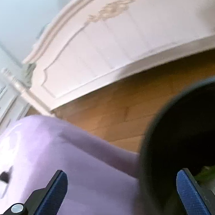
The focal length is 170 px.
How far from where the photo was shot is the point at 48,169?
0.185 meters

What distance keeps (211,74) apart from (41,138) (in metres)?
0.950

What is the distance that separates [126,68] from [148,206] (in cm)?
92.8

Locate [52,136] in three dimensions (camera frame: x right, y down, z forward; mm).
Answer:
(-77, 39, 234)

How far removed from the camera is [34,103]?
1.383m

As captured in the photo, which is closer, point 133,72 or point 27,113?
point 133,72

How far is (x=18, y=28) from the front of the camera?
243.3 cm

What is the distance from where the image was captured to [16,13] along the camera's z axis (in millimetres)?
2327

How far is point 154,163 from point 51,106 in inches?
51.67

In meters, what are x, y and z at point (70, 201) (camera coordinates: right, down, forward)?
(-0.039, 0.092, 0.152)

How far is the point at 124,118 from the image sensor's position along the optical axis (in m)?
1.056

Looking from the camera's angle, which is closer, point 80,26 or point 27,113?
point 80,26

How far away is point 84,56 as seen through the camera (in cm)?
103.2

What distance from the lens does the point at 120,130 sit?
3.316 ft

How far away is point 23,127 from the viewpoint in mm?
337

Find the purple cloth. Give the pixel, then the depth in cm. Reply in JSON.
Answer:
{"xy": [77, 167], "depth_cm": 20.2}

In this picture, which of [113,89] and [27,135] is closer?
[27,135]

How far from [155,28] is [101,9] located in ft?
0.951
